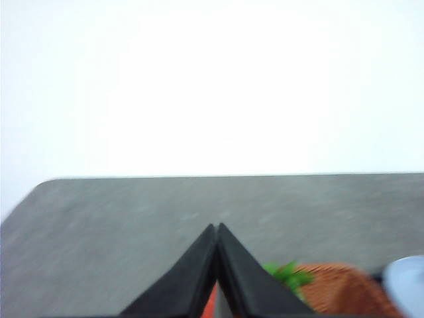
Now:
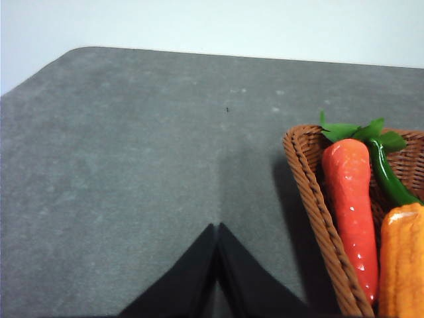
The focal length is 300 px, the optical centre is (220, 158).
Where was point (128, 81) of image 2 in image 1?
[91, 218]
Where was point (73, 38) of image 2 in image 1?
[39, 173]
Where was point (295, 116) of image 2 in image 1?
hidden
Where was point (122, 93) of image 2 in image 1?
[86, 232]
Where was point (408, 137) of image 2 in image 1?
[315, 271]
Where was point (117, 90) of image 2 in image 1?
[81, 230]
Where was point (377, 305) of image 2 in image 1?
out of view
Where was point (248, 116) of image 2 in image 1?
hidden
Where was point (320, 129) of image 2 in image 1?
hidden
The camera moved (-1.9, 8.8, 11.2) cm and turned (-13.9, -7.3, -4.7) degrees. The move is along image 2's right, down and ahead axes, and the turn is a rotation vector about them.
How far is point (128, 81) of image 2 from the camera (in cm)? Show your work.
Match in image 1: (91, 218)
Lens distortion: small
With the camera's turn undone = (91, 218) rotated by (13.9, 7.3, 4.7) degrees = (134, 135)
Shift in y = 135 - 81 = 54 px
Pixels from centre = 135 - 158 = -23 px
Depth = (focal length × move down - pixels from centre × move ahead) / shift = (300 × 8.8 - (-23) × 11.2) / 54 = (2640 - (-257.6)) / 54 = 2897.6 / 54 = 53.7 cm
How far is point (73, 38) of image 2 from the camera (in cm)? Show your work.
Match in image 1: (39, 173)
Lens distortion: small
With the camera's turn undone = (39, 173) rotated by (13.9, 7.3, 4.7) degrees = (87, 88)
Shift in y = 88 - 38 = 50 px
Pixels from centre = 88 - 158 = -70 px
Depth = (focal length × move down - pixels from centre × move ahead) / shift = (300 × 8.8 - (-70) × 11.2) / 50 = (2640 - (-784)) / 50 = 3424 / 50 = 68.5 cm
